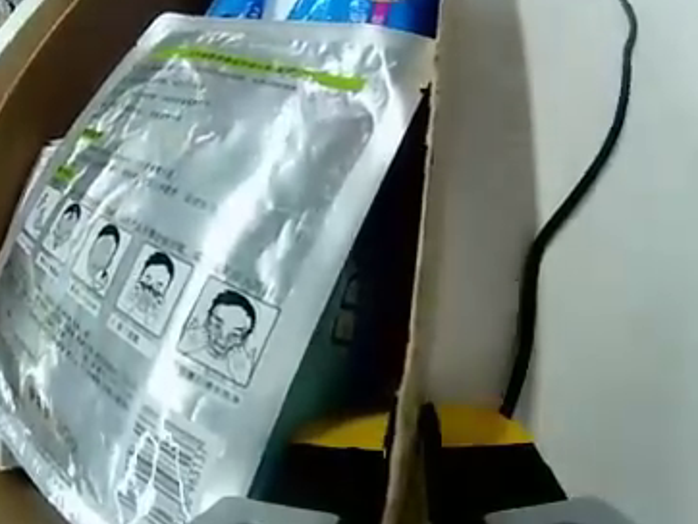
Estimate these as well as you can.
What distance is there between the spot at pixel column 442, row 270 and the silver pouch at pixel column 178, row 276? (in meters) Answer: 0.09 m
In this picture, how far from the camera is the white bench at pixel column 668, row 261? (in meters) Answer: 0.11 m
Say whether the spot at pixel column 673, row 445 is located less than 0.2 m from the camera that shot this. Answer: Yes
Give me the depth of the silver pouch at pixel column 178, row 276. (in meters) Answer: 0.09 m
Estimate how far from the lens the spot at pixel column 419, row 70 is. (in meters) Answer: 0.10 m
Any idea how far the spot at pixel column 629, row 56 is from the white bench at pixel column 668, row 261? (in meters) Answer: 0.11 m
